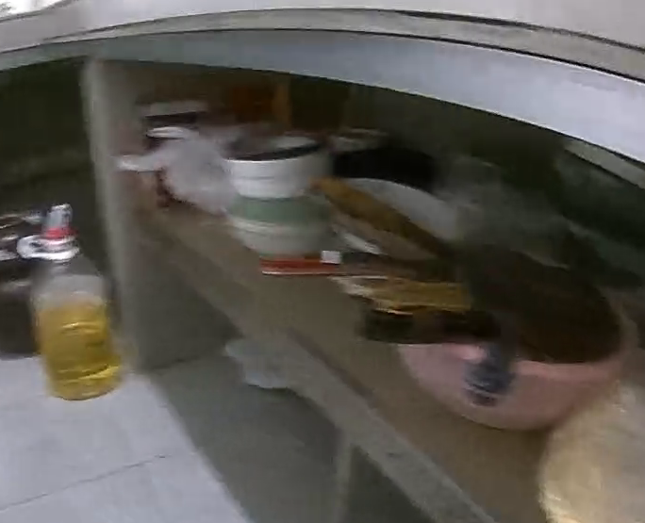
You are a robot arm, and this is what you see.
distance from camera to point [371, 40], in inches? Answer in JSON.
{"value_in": 14.1}
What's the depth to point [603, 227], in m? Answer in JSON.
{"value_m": 0.648}
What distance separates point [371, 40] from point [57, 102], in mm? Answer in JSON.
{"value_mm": 1326}
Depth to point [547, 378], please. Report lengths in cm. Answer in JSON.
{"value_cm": 45.1}
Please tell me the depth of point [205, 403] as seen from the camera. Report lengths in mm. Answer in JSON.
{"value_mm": 1124}
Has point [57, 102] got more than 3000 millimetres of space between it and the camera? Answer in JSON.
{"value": false}
